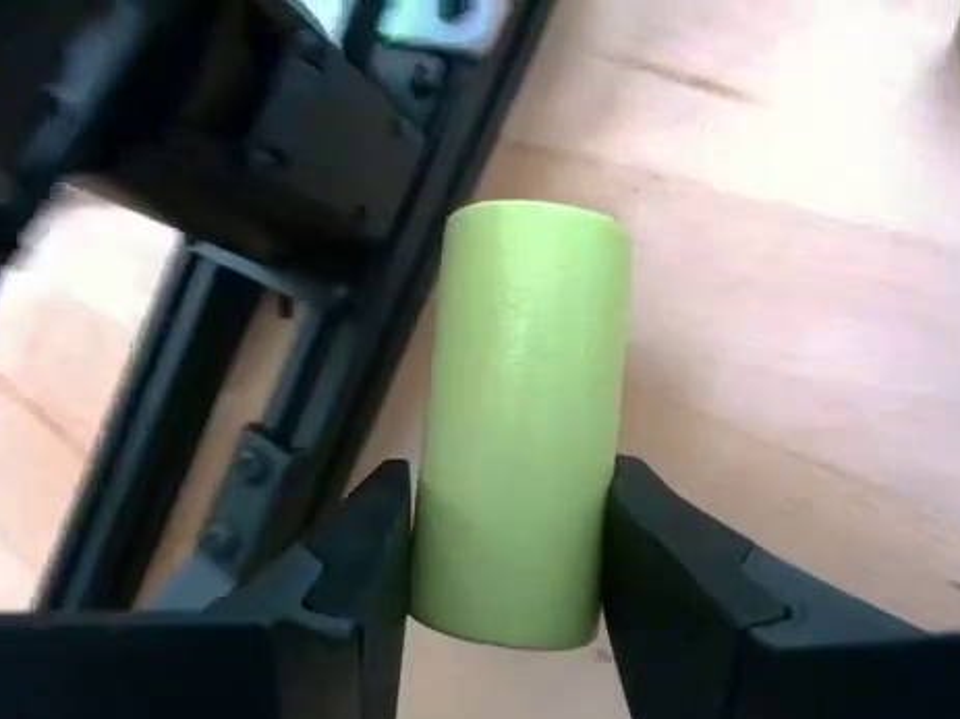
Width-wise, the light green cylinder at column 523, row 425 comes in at 28 mm.
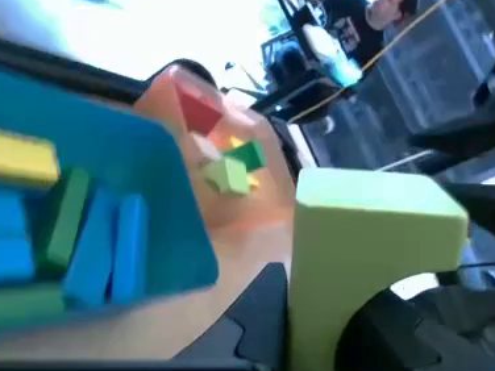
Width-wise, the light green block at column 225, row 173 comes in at 36 mm.
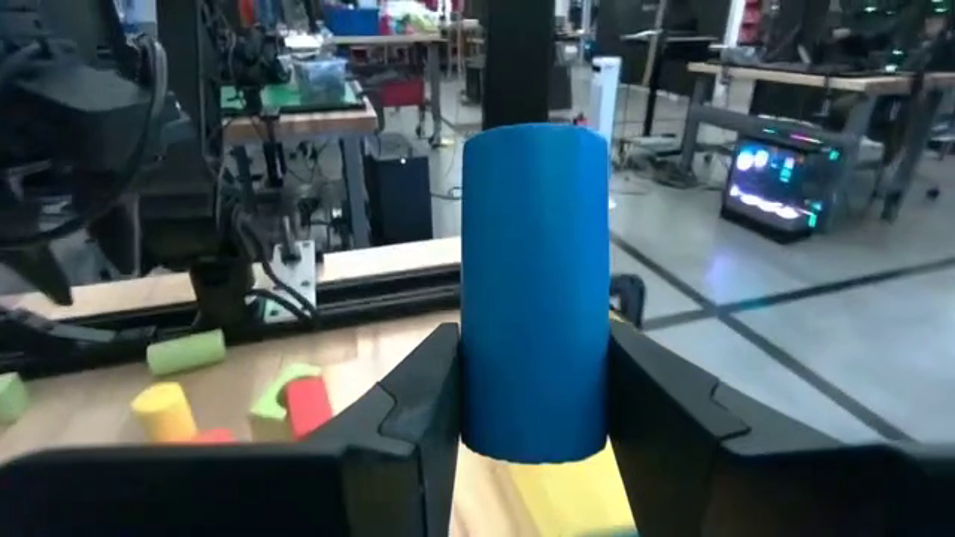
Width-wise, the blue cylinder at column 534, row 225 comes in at 27 mm.
